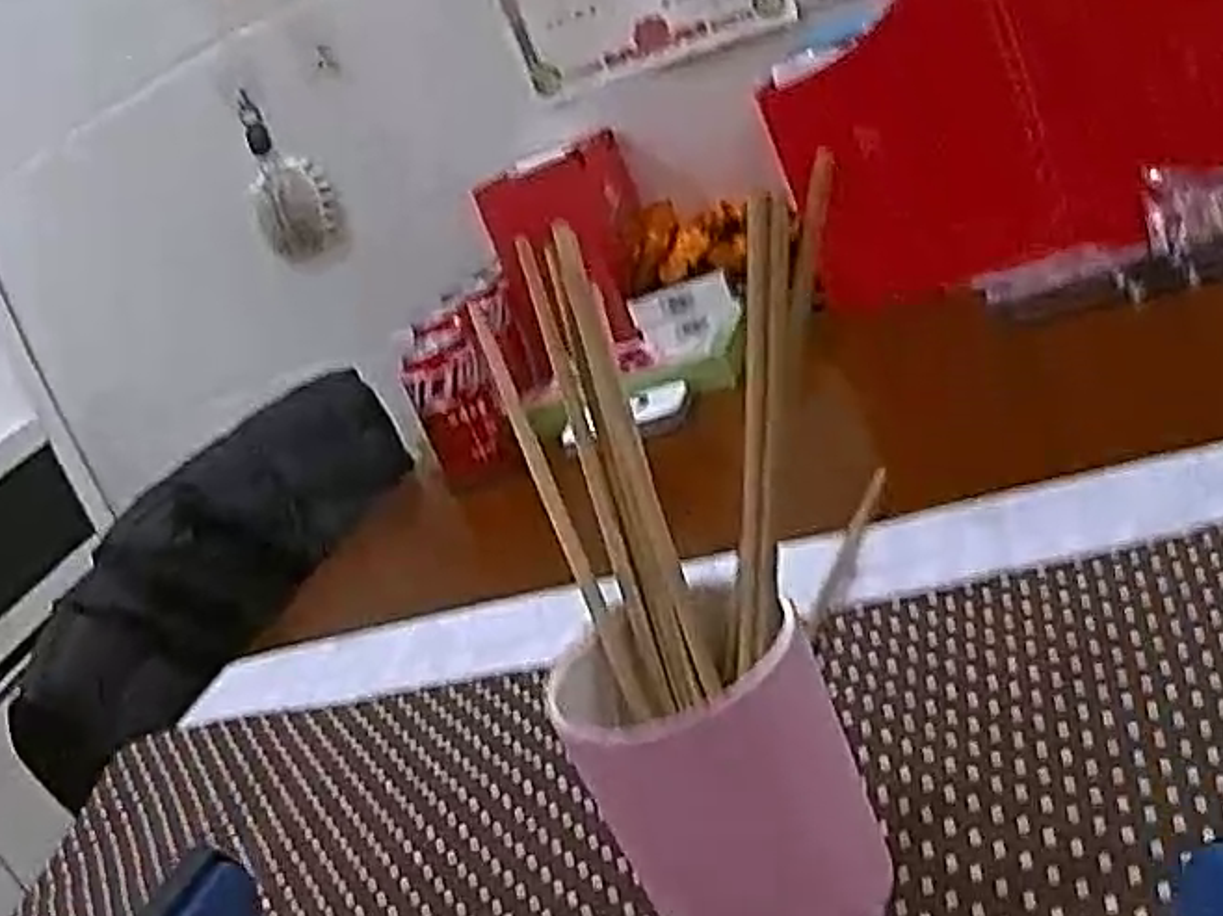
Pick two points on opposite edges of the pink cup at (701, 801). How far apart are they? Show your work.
Real size ~ 7.7 cm
Edge pixels: (613, 836), (848, 743)
Size in pixels = sqrt((848 - 613)**2 + (836 - 743)**2) = 253 px
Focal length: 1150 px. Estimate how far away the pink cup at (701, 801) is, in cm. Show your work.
Distance from the camera = focal length * real size / size in pixels = 1150 * 7.7 / 253 = 35.0 cm
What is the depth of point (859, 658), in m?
0.495
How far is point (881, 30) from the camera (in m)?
0.814
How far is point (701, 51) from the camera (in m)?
1.038
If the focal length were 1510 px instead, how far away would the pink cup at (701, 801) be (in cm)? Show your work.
Distance from the camera = focal length * real size / size in pixels = 1510 * 7.7 / 253 = 46.0 cm
